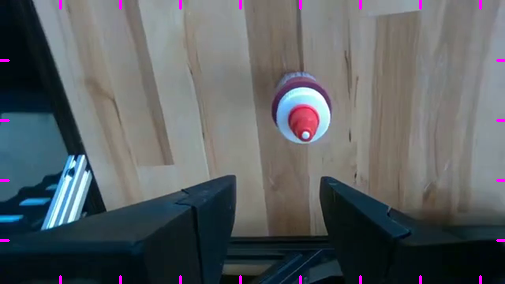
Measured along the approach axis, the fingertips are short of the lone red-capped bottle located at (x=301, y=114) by 2.7 centimetres.
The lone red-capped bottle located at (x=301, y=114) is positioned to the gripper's right.
